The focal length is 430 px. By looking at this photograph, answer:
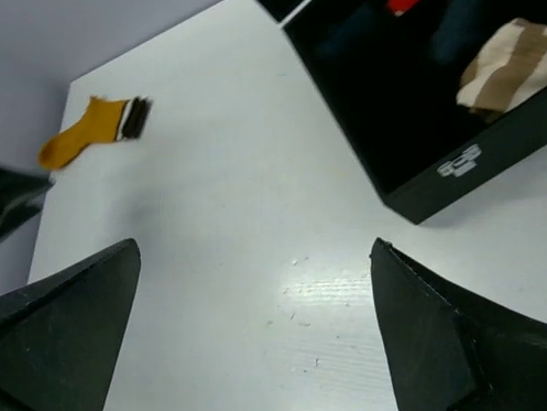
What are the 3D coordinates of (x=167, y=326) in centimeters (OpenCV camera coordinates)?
(-13.6, 15.5, 55.5)

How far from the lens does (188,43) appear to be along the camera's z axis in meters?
0.69

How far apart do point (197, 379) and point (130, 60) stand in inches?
23.01

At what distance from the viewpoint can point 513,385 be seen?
0.06 metres

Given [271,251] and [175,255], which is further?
[175,255]

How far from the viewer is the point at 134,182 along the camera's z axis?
682 mm

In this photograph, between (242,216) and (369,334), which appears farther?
(242,216)

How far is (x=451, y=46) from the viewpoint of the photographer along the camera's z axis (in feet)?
1.22

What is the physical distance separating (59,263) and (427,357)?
78.3cm

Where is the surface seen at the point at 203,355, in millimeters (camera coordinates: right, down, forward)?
(-83, 175, 509)

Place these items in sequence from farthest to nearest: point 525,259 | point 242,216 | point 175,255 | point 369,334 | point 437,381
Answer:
point 175,255
point 242,216
point 369,334
point 525,259
point 437,381

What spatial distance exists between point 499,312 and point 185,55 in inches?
27.00

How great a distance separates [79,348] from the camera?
0.341 ft

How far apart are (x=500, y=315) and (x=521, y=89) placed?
30.4 cm

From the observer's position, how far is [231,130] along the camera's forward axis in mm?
578

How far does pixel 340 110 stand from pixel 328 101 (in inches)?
0.54

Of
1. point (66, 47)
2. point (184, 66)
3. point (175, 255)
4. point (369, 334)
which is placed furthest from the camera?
point (66, 47)

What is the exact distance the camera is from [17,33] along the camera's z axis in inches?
30.80

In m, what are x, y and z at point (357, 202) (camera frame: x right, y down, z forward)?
(0.084, -0.003, 0.439)

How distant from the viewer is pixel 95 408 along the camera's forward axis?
0.373 ft

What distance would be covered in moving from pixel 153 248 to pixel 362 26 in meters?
0.40

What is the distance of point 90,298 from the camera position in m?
0.11

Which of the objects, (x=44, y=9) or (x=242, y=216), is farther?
(x=44, y=9)
